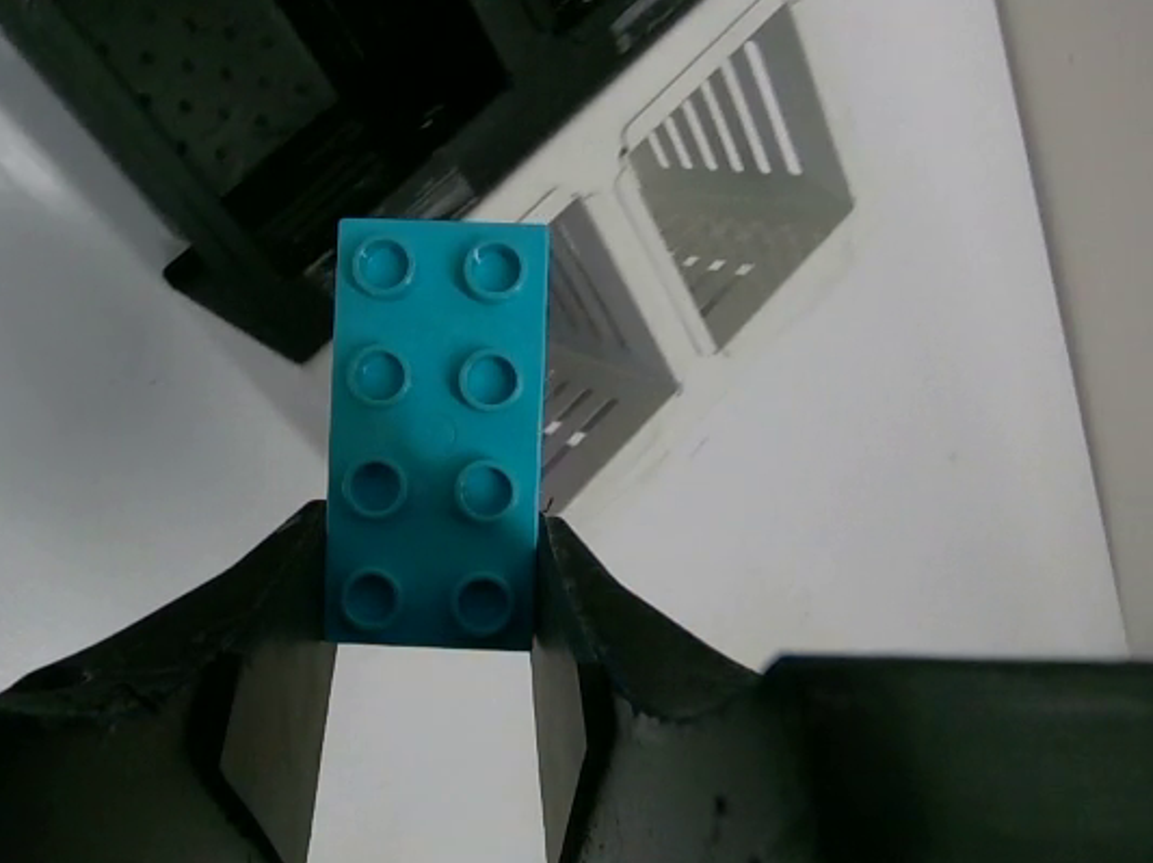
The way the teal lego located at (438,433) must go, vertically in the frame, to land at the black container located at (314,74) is up.
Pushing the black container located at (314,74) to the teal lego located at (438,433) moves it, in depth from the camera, closer
